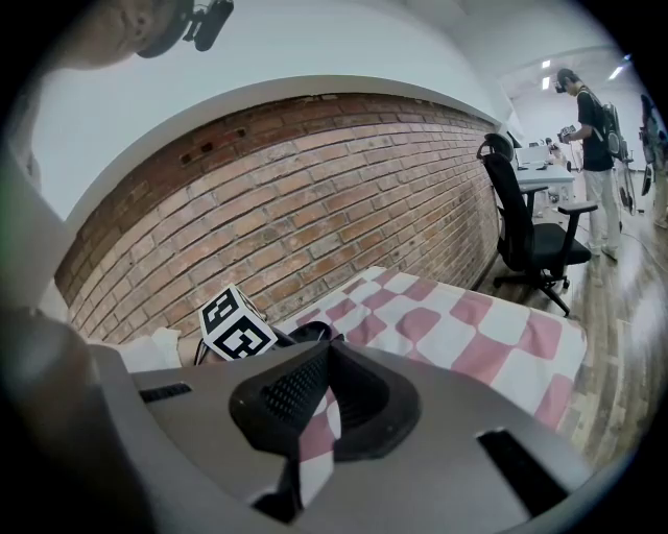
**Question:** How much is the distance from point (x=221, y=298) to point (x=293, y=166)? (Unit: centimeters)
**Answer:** 45 cm

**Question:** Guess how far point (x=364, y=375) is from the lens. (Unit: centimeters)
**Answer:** 7 cm

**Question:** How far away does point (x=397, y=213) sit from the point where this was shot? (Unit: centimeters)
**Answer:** 63 cm

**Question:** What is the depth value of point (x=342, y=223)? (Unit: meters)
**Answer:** 0.54 m

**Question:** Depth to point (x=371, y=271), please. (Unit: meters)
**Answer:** 0.55 m

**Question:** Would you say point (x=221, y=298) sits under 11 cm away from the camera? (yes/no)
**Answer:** no

